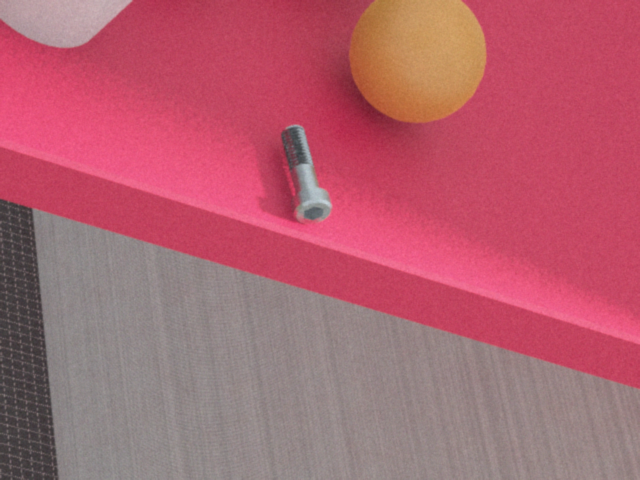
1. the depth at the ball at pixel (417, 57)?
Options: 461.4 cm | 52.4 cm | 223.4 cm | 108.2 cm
108.2 cm
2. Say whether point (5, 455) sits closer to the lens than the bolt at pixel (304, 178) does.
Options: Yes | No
No
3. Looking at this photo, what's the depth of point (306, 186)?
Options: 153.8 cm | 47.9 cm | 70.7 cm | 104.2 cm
104.2 cm
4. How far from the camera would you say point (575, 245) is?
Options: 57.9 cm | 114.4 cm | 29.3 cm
114.4 cm
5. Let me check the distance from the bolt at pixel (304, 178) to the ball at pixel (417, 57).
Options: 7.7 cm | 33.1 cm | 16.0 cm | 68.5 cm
7.7 cm
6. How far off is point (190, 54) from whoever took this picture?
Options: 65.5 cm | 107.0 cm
107.0 cm
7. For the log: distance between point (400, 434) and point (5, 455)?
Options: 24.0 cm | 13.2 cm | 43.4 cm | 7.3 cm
43.4 cm
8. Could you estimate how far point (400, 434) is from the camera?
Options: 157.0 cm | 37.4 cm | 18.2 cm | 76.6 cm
157.0 cm
